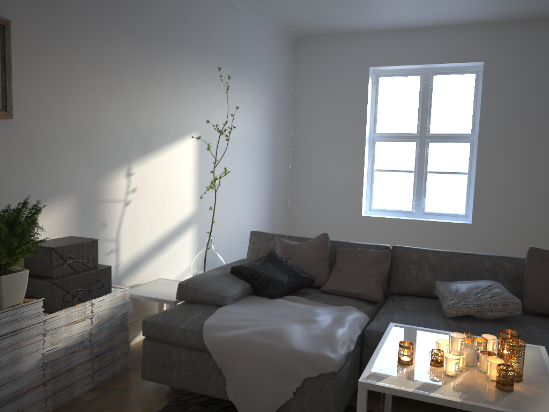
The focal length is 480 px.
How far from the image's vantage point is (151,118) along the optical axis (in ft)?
11.0

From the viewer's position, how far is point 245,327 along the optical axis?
7.92ft

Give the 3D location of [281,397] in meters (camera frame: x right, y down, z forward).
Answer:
(0.03, 0.86, 2.22)

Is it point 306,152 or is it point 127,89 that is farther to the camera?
point 306,152

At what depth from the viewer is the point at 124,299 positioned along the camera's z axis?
2821 millimetres

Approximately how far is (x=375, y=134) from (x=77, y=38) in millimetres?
3806

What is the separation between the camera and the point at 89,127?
2.82 meters

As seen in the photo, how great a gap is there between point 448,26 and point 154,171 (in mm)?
3619

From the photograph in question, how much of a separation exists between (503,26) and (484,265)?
3.09 metres

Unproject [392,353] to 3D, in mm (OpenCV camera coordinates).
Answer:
(492, 581, 1979)

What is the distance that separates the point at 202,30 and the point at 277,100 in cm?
166

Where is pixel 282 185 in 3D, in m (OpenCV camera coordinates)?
(0.10, -0.33, 5.75)

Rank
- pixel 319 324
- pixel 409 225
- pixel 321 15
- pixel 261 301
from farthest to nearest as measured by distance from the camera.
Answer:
pixel 409 225
pixel 321 15
pixel 261 301
pixel 319 324

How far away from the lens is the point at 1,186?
7.61 ft

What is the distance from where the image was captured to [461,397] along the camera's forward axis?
5.29 ft

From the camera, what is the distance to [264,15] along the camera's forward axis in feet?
15.7

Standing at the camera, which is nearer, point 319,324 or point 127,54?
point 319,324

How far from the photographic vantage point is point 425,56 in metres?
5.20

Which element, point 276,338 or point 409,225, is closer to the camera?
point 276,338

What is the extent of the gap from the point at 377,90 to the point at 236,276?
11.6 ft

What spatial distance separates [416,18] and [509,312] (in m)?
3.41

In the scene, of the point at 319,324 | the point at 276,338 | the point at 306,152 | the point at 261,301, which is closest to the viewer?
the point at 276,338

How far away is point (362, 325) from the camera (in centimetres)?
263
